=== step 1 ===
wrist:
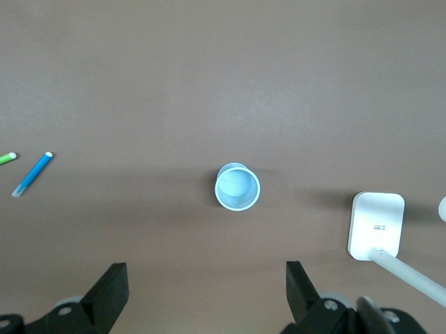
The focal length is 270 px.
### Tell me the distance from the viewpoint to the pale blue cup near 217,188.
~21.3 inches

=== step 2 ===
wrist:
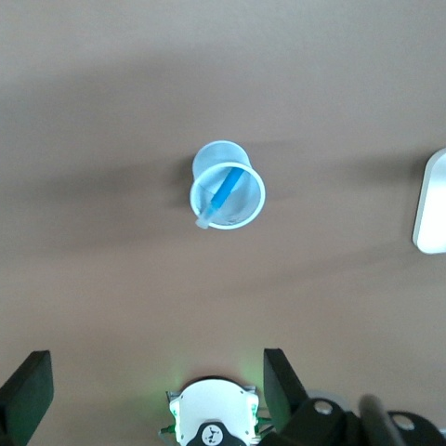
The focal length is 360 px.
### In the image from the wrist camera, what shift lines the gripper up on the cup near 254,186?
4.2 inches to the right / 2.9 inches up

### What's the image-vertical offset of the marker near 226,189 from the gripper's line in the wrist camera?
2.7 inches up

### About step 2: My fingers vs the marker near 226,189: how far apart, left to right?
2.8 inches to the right

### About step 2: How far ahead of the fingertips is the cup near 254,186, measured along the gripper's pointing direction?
~12.2 inches

